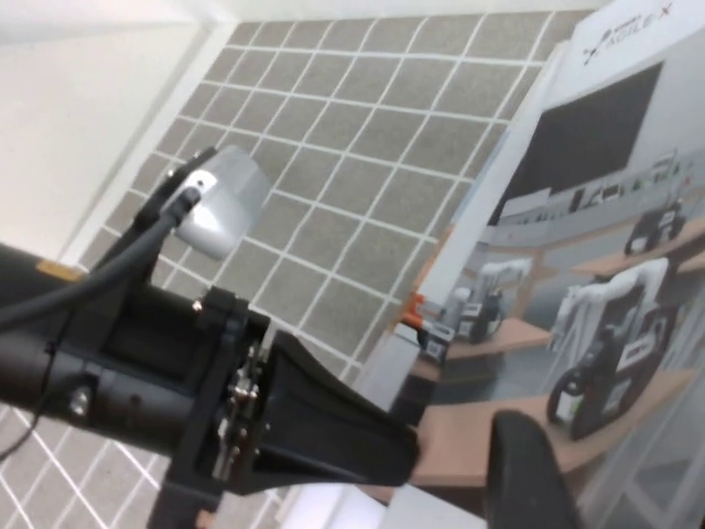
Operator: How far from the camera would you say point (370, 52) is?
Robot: 18.2 in
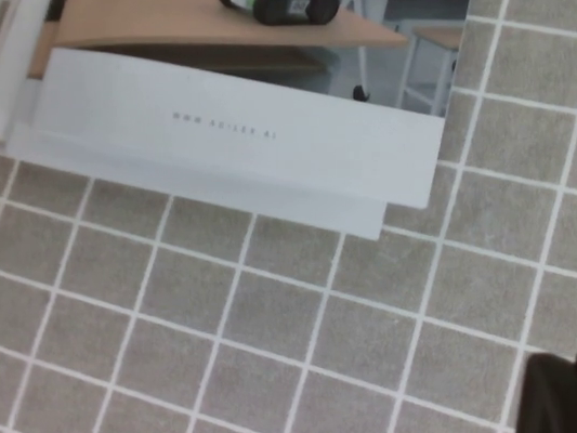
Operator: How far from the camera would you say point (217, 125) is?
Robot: 13.3 in
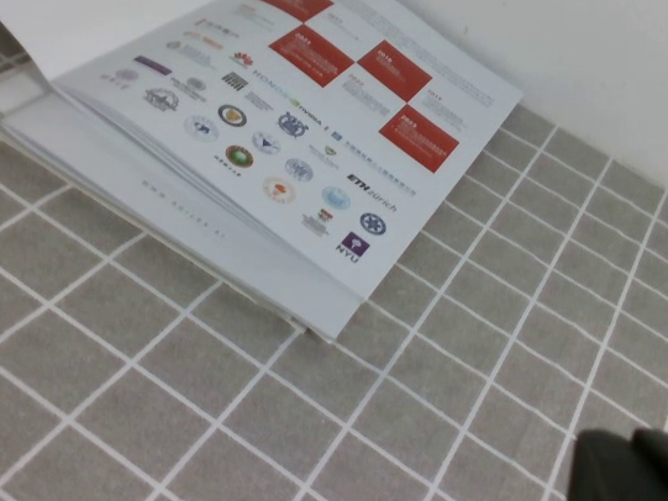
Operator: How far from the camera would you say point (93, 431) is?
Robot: 12.2 in
